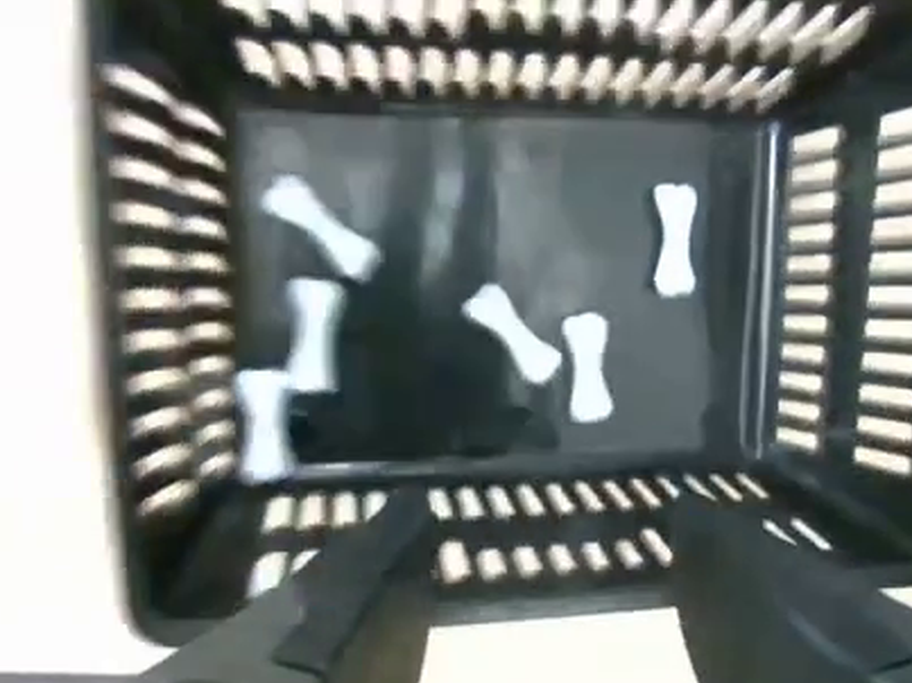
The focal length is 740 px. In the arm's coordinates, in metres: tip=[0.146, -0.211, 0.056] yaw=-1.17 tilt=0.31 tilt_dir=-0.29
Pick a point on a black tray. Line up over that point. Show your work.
Black tray: at (852, 263)
Spot straight below the gripper: (488, 460)
Error right in the picture ≈ 0.074 m
Error up in the picture ≈ 0.044 m
Picture right, in the arm's axes = (cos(yaw), sin(yaw)) = (cos(-1.17), sin(-1.17)) = (0.390, -0.921)
Picture up, in the arm's axes = (-sin(yaw), cos(yaw)) = (0.921, 0.390)
Move = error right × picture right + error up × picture up = 0.074 × (0.390, -0.921) + 0.044 × (0.921, 0.390) = (0.069, -0.051) m
Target = tip + move = (0.146, -0.211) + (0.069, -0.051) = (0.215, -0.262) m
Length of the move = √(0.069² + (-0.051)²) = 0.086 m
Lined up to begin with (within 0.02 m)? 0.086 ≥ 0.02, so no
